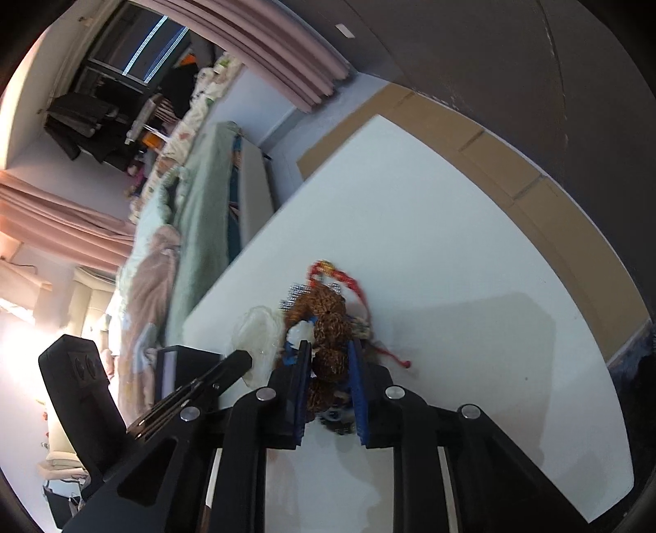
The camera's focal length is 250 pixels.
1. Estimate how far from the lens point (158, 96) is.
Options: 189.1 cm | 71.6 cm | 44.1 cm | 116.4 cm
116.4 cm
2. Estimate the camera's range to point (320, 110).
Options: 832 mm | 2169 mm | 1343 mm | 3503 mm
1343 mm
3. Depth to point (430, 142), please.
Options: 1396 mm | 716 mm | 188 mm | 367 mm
716 mm
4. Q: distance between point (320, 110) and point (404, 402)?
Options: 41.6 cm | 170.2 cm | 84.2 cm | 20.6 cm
170.2 cm
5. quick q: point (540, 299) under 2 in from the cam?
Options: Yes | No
No
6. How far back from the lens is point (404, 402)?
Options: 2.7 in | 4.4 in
2.7 in
